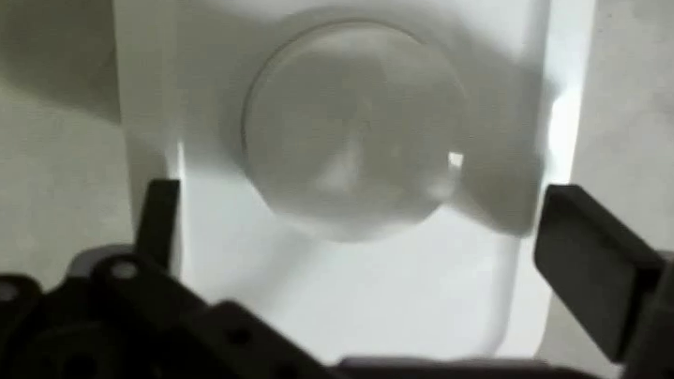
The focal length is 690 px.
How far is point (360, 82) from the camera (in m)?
0.16
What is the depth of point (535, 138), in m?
0.17
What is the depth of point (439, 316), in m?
0.19
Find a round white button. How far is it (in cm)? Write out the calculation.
Pixel: (355, 104)
Endpoints: (243, 131), (463, 131)
Span in pixels = 463 - 243 = 220 px
Actual span ~ 5.2 cm
Depth = focal length * actual span / span in pixels = 690 * 5.2 / 220 = 16.3 cm
